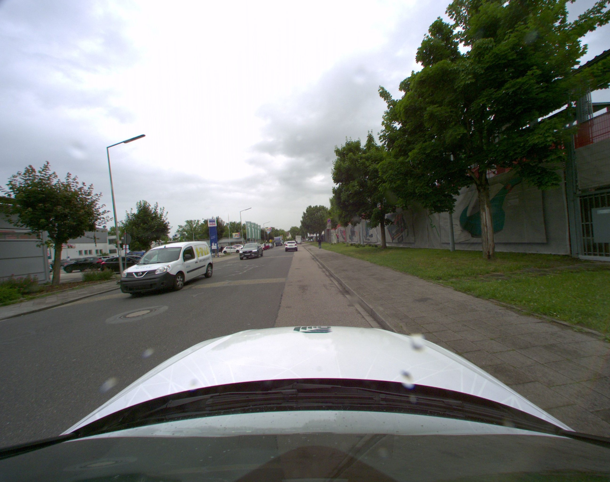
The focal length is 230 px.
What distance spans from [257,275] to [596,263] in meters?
11.2

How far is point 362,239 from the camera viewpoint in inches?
1108

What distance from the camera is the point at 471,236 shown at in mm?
11648

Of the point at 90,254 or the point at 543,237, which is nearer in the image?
the point at 543,237

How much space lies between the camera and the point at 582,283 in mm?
4366

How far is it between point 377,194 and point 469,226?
541 centimetres

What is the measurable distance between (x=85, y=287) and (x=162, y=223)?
11.1 m

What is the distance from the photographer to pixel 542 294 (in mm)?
4023

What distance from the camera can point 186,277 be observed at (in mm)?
8809

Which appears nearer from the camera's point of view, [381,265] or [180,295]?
[180,295]

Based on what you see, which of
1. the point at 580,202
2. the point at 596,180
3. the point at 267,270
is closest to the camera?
the point at 596,180

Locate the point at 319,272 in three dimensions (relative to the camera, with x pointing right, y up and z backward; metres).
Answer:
(0.48, -1.52, -10.74)

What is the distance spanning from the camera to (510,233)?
9512 mm

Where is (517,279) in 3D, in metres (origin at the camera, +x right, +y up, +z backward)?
(4.65, -0.88, -5.09)

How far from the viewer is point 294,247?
3290 cm

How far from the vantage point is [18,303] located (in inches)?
361

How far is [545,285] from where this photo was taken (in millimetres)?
4491

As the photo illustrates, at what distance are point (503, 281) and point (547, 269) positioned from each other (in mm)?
2523

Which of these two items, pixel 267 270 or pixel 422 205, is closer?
pixel 422 205

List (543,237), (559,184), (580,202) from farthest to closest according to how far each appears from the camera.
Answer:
(543,237) → (559,184) → (580,202)

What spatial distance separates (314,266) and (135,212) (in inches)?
797

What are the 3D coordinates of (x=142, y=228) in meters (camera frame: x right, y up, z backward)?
(-15.75, 1.08, -21.62)

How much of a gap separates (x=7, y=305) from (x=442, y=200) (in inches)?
691
